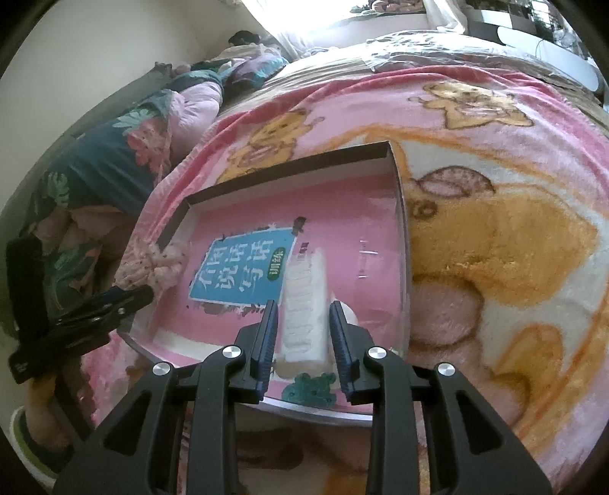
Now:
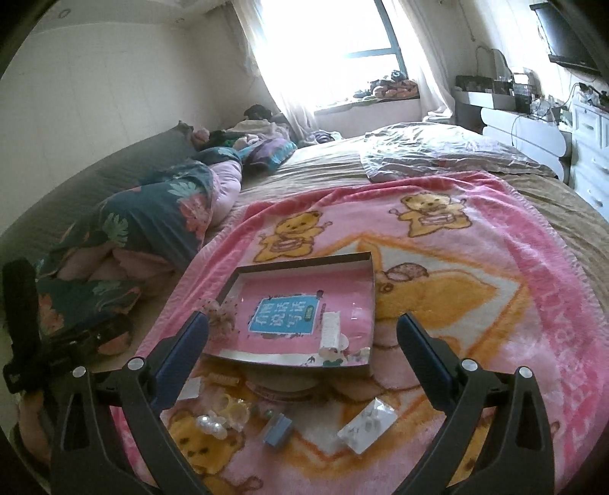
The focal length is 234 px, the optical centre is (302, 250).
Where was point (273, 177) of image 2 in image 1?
[259, 91]
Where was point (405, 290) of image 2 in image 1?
[460, 216]
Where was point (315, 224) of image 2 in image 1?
[300, 123]
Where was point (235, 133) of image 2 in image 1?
[220, 60]
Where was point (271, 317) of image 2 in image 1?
[219, 273]
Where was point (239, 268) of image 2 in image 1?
[188, 197]
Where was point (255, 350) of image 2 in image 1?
[194, 334]
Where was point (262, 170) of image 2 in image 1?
[246, 88]
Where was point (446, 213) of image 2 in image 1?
[493, 106]
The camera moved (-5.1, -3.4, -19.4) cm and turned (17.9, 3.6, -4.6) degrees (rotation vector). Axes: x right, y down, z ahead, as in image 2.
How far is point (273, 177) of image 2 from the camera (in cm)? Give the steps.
Match in image 1: (259, 91)
Lens distortion: too large to triangulate
Estimated depth ≈ 123.6 cm
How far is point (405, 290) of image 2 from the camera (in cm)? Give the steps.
Match in image 1: (460, 216)
Lens distortion: too large to triangulate
Estimated depth ≈ 36.5 cm
